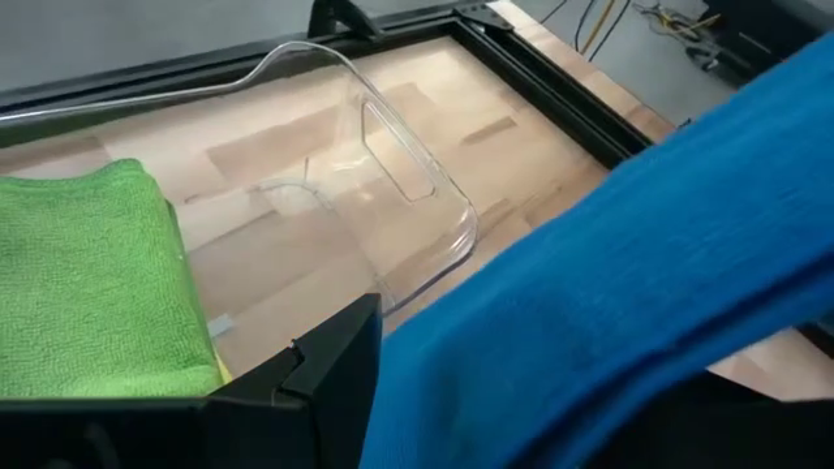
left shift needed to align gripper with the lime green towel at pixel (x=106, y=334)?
Yep
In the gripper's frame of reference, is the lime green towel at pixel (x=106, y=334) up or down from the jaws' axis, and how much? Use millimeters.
41 mm down
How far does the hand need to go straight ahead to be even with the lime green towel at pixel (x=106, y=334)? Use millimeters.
Around 53 mm
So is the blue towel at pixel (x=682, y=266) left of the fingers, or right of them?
Right
